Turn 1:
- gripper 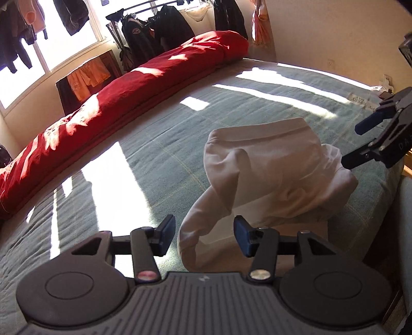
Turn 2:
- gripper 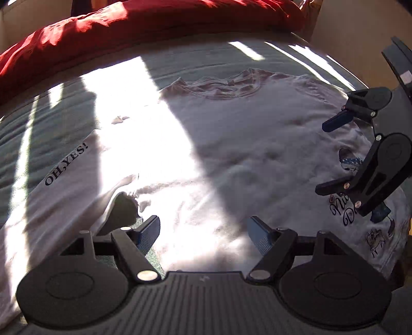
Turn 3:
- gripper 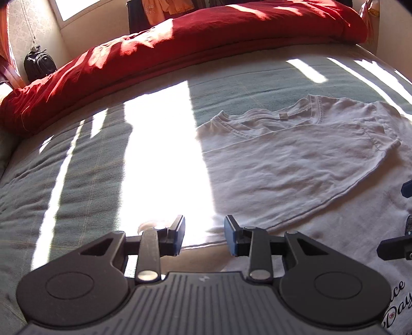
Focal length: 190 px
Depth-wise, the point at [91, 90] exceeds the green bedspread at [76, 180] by 21.3 cm.
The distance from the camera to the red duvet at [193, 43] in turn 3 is 47.9 cm.
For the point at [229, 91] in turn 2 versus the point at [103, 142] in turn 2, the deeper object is the point at [229, 91] in turn 2.
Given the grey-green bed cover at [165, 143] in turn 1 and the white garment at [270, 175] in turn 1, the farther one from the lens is the grey-green bed cover.
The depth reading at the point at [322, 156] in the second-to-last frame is 27.3 cm.
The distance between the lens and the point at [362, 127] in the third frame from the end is 21.2 cm.
